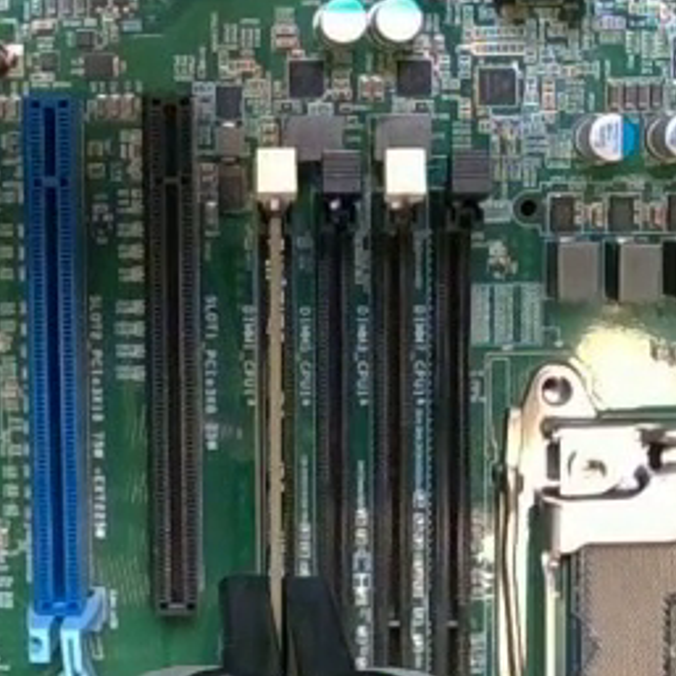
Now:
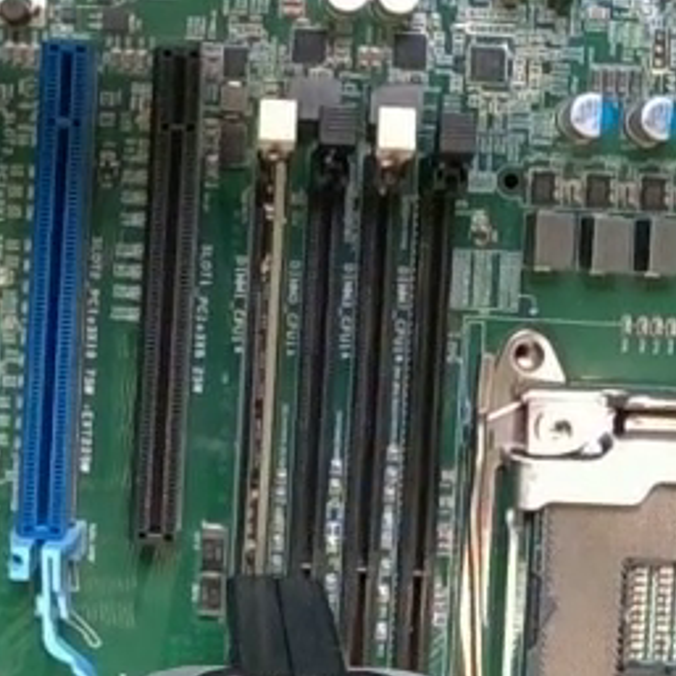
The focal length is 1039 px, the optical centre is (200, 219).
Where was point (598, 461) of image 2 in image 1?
[635, 498]
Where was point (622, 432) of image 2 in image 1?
[658, 466]
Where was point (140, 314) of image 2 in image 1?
[146, 372]
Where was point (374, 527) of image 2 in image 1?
[404, 577]
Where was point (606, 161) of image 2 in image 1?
[628, 181]
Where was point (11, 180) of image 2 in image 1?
[1, 240]
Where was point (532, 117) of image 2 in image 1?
[548, 139]
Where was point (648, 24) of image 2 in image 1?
[667, 32]
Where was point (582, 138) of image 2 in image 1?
[603, 161]
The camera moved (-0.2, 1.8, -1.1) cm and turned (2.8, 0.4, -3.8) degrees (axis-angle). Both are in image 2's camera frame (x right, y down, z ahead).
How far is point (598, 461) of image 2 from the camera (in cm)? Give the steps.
Same point in image 1: (635, 498)
Lens distortion: small
Without the rotation = (635, 498) rotated by (-2.8, -0.4, 3.8) degrees = (612, 581)
Shift in y = 581 - 461 = 120 px
Pixels from centre = 581 - 219 = 362 px
Depth = (focal length · move down - pixels from centre · move ahead) / shift = (1039 · 1.8 - 362 · (-1.1)) / 120 = (1870.2 - (-398.2)) / 120 = 2268.4 / 120 = 18.9 cm
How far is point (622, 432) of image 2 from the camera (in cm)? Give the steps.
Same point in image 1: (658, 466)
Lens distortion: small
Without the rotation = (658, 466) rotated by (-2.8, -0.4, 3.8) degrees = (636, 550)
Shift in y = 550 - 432 = 118 px
Pixels from centre = 550 - 219 = 331 px
Depth = (focal length · move down - pixels from centre · move ahead) / shift = (1039 · 1.8 - 331 · (-1.1)) / 118 = (1870.2 - (-364.1)) / 118 = 2234.3 / 118 = 18.9 cm
